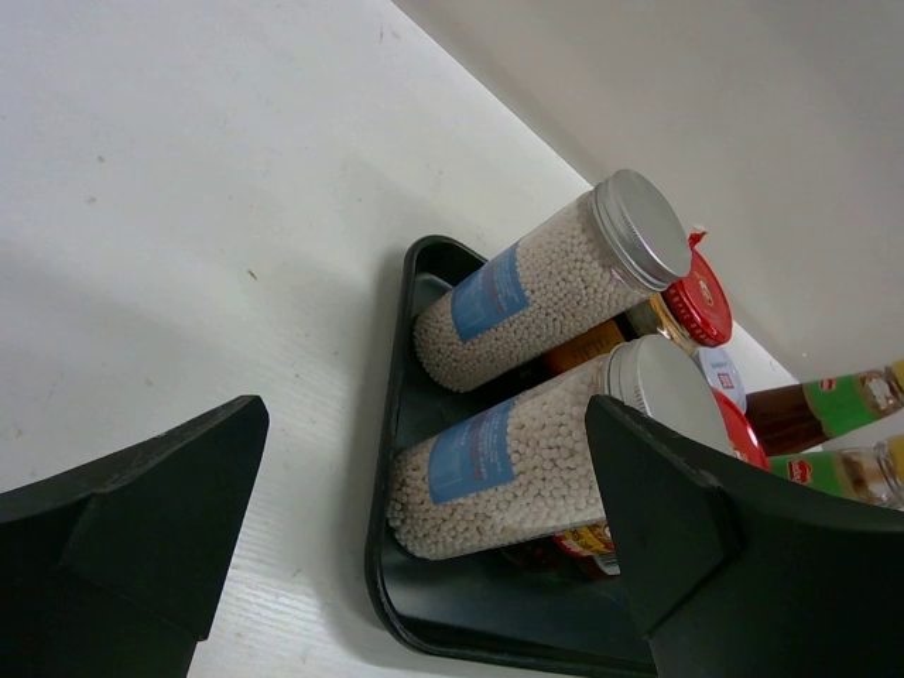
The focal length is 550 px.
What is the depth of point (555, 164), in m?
0.578
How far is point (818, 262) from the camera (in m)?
0.691
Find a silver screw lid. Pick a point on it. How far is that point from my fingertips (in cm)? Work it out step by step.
Where the fingertips would meet: pixel (424, 408), depth ≈ 14.9 cm
Silver screw lid: pixel (639, 222), depth ≈ 23.6 cm
Forward = object depth - fingertip depth = 23.6 - 14.9 = 8.7 cm
Right of the fingertips ≈ 9.0 cm
Down from the fingertips ≈ -7.0 cm
Straight-line distance = √(forward² + right² + down²) = √(8.7² + 9.0² + (-7.0)²) = 14.3 cm
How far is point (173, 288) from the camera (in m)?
0.248
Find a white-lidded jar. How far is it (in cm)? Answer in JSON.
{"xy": [613, 247], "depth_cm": 23.7}
